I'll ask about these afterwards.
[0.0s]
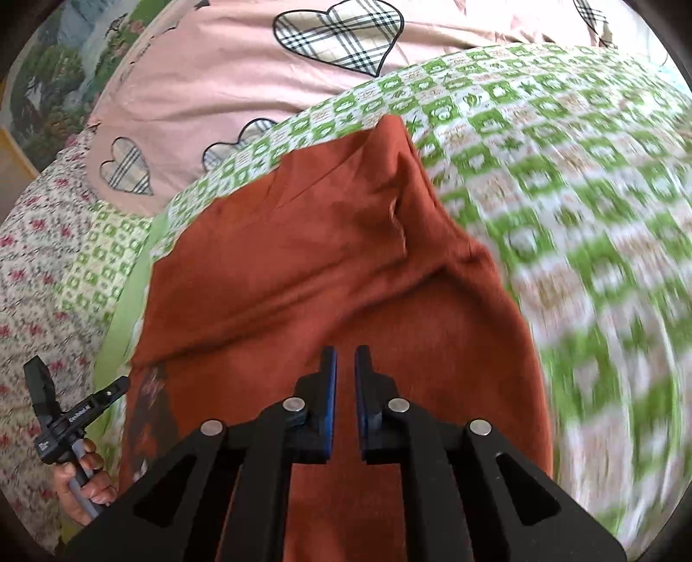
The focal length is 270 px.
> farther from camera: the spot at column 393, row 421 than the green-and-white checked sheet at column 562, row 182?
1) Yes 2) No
2
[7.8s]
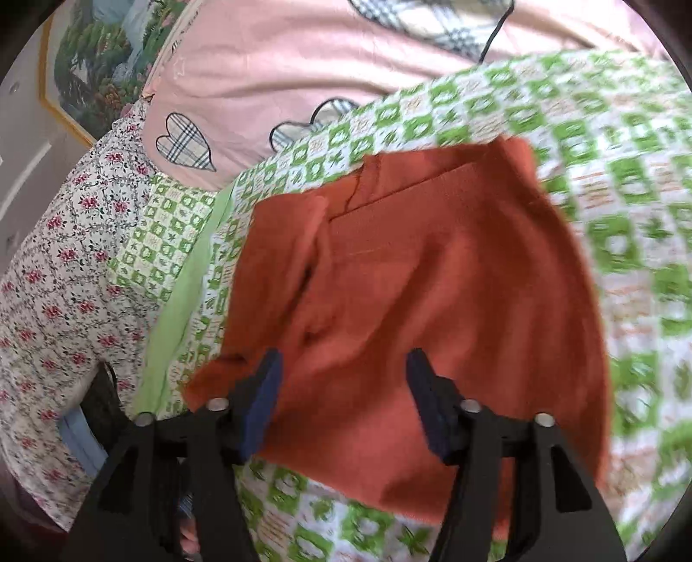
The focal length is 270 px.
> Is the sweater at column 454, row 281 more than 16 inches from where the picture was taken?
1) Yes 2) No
2
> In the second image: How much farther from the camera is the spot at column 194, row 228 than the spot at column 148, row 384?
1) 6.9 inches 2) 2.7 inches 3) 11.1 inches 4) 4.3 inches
1
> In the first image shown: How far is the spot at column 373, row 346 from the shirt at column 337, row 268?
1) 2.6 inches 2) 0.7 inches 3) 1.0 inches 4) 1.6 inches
1
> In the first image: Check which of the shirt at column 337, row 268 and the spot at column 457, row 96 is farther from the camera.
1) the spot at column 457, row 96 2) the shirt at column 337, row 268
1
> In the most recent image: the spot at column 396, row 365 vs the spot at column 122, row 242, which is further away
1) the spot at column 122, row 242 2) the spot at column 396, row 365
1
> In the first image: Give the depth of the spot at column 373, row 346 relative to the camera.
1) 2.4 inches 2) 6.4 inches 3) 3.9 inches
2
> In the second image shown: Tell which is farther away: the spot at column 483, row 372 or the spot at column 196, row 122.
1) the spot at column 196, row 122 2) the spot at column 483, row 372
1
